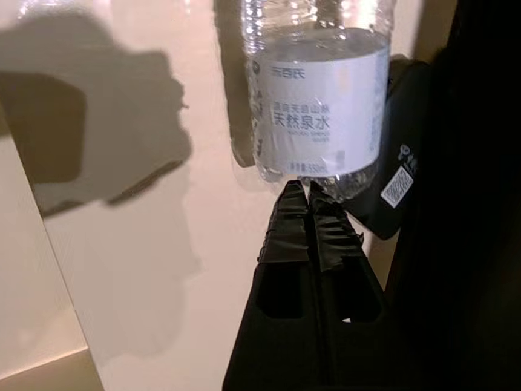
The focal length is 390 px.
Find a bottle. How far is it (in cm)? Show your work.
Pixel: (333, 118)
Edges: (250, 100), (384, 100)
Size in the image = 384 - 250 = 134 px
Physical size ≈ 6.5 cm
Distance = focal length * physical size / size in the image = 390 * 6.5 / 134 = 18.9 cm
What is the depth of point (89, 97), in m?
0.174
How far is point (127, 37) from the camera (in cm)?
17.0
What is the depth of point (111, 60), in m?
0.171
